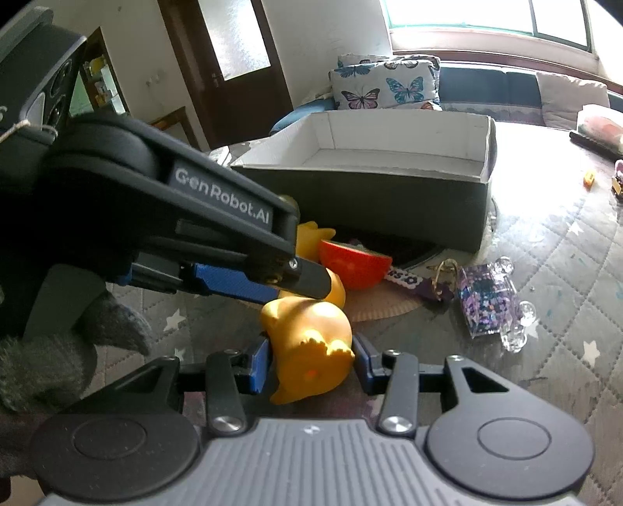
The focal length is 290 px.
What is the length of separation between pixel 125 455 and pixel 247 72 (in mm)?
2579

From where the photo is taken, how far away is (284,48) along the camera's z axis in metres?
1.608

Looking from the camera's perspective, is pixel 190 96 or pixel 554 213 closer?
pixel 554 213

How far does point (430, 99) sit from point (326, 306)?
165.3 cm

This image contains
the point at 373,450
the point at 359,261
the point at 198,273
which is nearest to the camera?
the point at 373,450

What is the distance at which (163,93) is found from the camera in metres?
2.001

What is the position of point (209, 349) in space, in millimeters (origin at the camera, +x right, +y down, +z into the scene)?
(-82, 65, 218)

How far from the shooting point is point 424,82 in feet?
4.166

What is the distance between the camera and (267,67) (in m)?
1.864

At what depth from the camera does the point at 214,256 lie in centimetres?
9.6

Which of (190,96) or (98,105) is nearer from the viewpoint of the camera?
(190,96)

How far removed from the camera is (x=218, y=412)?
0.060 meters

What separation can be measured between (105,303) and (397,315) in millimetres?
181

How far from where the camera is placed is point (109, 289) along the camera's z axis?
32.4cm

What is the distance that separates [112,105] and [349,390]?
369.8 centimetres

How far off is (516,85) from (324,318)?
80.25 inches

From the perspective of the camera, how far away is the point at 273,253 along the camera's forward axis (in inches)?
3.70

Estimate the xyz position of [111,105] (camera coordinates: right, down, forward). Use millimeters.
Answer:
(-2275, -1872, 2312)

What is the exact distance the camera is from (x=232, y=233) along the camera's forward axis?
0.262 ft

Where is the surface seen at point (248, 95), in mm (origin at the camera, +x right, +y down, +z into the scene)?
(-525, -1461, 2080)

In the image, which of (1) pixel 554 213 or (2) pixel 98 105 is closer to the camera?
(1) pixel 554 213

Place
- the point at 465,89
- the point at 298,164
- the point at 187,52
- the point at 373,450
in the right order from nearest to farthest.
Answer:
1. the point at 373,450
2. the point at 298,164
3. the point at 465,89
4. the point at 187,52

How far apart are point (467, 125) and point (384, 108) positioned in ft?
4.312
